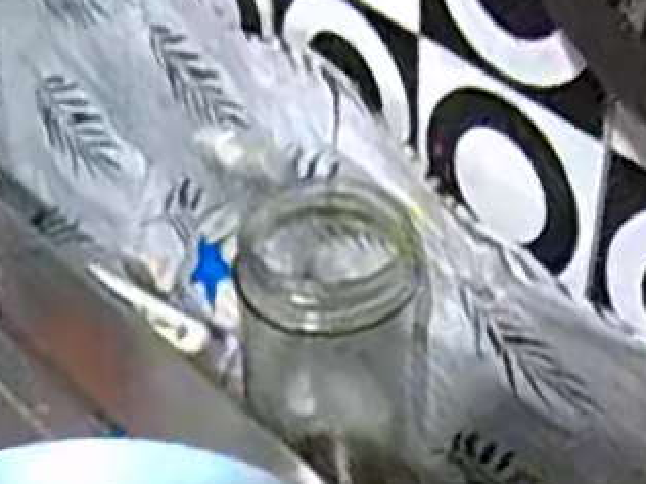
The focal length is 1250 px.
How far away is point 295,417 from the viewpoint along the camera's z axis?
0.68m

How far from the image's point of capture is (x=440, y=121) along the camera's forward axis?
1.664 feet

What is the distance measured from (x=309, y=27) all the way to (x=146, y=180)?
0.24 m

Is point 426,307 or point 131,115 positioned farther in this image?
point 131,115

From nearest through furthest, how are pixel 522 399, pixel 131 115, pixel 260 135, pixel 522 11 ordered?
1. pixel 522 11
2. pixel 522 399
3. pixel 260 135
4. pixel 131 115

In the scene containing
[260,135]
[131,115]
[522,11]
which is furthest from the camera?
[131,115]

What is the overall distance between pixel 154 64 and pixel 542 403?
0.953 ft

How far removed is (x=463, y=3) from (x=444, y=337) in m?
0.17

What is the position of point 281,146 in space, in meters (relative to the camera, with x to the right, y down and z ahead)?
(-0.020, -0.046, 0.603)

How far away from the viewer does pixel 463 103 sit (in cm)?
50.0

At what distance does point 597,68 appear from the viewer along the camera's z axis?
0.43 meters

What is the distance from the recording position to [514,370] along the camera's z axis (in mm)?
548

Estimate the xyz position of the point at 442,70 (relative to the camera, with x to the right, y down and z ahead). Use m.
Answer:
(0.048, -0.069, 0.502)

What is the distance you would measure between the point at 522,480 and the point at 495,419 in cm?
3.7

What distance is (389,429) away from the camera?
2.114ft

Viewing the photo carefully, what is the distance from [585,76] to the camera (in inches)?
17.37

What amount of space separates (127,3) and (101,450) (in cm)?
27.2

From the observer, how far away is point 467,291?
53.6 centimetres

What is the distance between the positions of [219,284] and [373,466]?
125 millimetres

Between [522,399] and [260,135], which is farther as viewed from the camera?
[260,135]

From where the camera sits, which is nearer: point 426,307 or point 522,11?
point 522,11

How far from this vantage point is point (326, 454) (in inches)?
26.01

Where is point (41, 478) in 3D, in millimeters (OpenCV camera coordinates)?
(-108, 91, 490)
